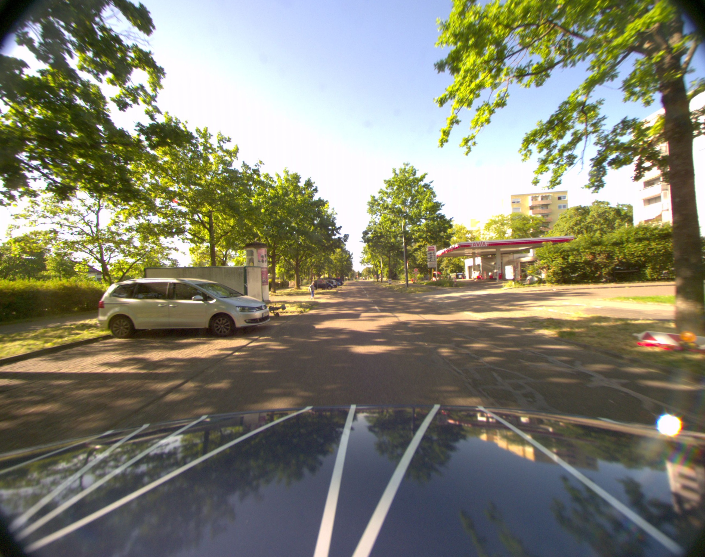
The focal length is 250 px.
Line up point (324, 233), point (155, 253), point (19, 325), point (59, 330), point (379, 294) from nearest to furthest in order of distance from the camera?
point (59, 330)
point (19, 325)
point (155, 253)
point (379, 294)
point (324, 233)

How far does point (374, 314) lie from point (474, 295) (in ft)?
34.9

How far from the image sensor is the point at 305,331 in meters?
8.07

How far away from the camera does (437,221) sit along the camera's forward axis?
2910 cm

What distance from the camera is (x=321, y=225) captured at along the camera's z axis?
30124 millimetres

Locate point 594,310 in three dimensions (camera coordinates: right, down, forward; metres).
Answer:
(9.35, 1.13, 9.63)

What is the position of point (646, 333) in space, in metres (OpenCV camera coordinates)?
(6.86, 1.22, 5.80)

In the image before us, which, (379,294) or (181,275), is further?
(379,294)

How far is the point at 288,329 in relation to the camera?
8.73 m

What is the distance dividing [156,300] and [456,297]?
1734 centimetres

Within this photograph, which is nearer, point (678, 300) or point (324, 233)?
point (678, 300)

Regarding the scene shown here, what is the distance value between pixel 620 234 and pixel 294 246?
30.6 m

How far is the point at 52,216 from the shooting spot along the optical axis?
48.2 ft

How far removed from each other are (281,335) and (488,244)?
3079 centimetres

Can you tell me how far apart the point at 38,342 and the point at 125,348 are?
10.5 ft

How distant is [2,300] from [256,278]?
1231 cm

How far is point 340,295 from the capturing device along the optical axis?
25.6 m

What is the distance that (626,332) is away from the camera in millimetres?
6025

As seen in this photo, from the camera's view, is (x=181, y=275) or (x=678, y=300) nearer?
(x=678, y=300)

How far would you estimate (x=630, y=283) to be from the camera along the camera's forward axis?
1863 cm

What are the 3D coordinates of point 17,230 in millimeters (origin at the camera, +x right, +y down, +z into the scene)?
(-19280, -2891, 14192)

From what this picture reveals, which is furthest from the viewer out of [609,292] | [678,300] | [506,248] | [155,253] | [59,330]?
[506,248]

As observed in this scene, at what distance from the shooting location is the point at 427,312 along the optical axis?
39.4 ft
